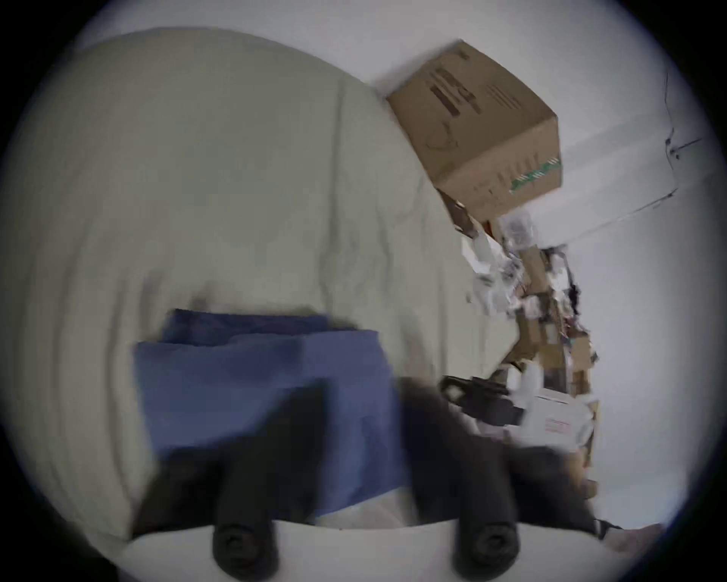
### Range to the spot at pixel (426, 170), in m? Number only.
0.653

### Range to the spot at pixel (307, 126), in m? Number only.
0.303

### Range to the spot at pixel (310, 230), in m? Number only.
0.249

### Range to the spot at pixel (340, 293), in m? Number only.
0.253

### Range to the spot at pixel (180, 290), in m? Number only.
0.139

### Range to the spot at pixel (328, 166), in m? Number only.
0.308

